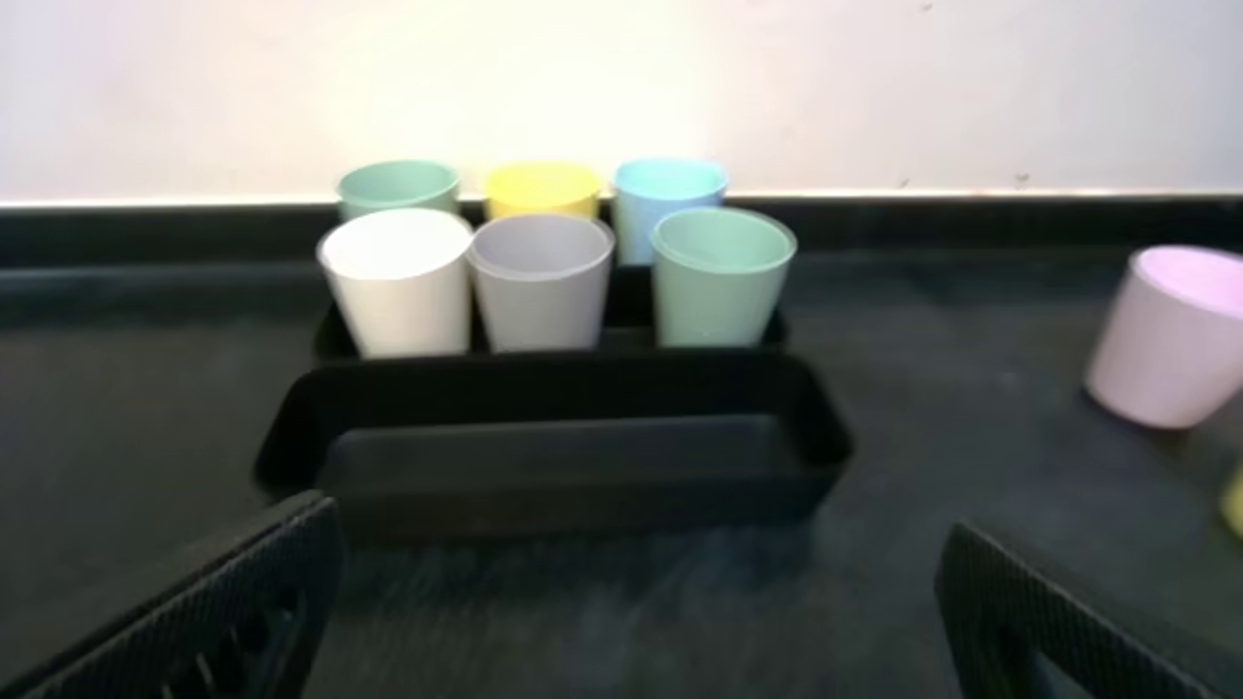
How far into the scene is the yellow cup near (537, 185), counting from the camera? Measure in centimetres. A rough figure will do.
Looks like 42 centimetres.
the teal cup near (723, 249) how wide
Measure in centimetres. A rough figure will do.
Maybe 7 centimetres.
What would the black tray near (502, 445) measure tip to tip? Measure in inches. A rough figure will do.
Roughly 10 inches.
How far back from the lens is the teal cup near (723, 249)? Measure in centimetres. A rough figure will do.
It's roughly 37 centimetres from the lens.
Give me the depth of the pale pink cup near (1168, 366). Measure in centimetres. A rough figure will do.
Approximately 33 centimetres.
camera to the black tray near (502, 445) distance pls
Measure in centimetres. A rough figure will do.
Depth: 33 centimetres.
